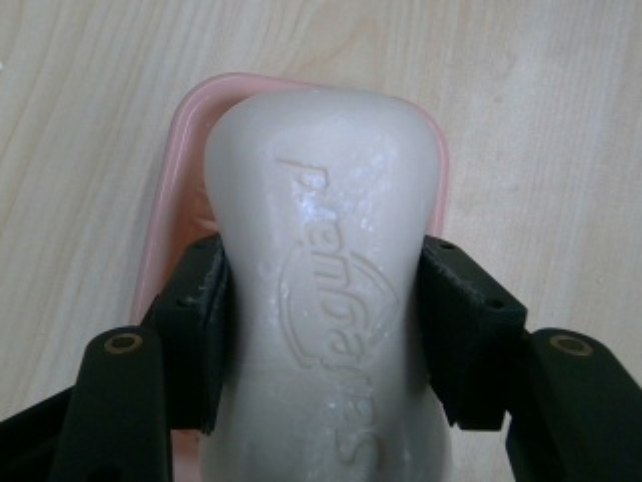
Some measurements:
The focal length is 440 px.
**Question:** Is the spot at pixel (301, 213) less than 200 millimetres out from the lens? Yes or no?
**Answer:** yes

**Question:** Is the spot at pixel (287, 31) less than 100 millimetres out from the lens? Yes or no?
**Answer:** no

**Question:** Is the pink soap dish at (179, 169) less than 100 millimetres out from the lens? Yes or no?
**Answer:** no

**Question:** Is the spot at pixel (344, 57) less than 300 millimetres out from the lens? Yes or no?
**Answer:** yes

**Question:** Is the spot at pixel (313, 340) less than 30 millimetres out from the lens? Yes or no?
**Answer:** no

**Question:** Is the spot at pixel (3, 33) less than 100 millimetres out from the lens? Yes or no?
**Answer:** no

